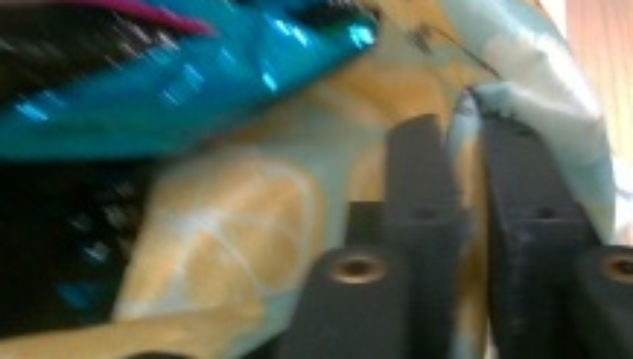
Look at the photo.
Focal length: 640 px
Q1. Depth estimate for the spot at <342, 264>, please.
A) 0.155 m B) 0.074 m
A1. B

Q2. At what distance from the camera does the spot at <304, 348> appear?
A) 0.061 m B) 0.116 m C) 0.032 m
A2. A

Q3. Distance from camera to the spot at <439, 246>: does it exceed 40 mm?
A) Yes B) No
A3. A

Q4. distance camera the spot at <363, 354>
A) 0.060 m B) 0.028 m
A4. A

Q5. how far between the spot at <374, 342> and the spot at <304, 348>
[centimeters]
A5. 0.7 cm

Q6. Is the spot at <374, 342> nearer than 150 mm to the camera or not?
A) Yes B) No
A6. A

